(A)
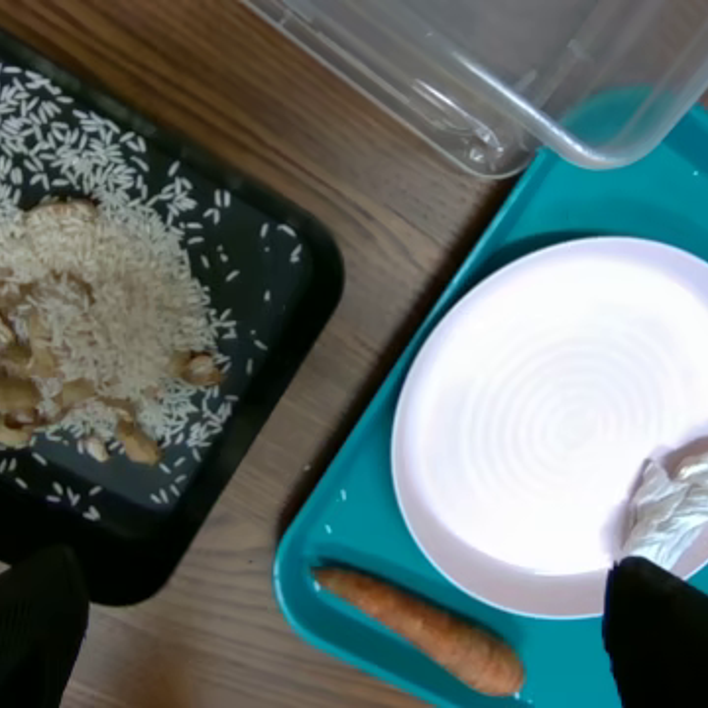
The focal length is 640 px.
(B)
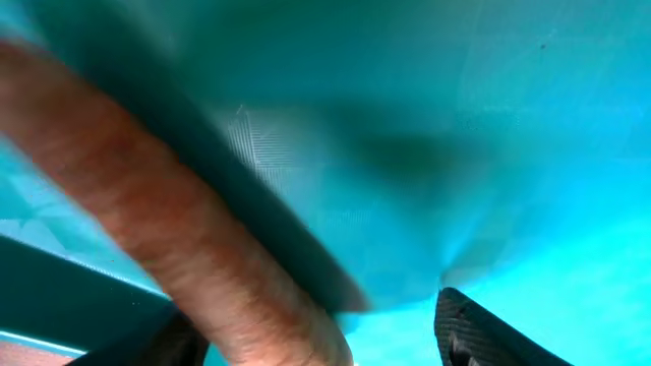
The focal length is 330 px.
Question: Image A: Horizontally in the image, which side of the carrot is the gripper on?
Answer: left

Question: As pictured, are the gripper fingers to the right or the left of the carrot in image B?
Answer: right

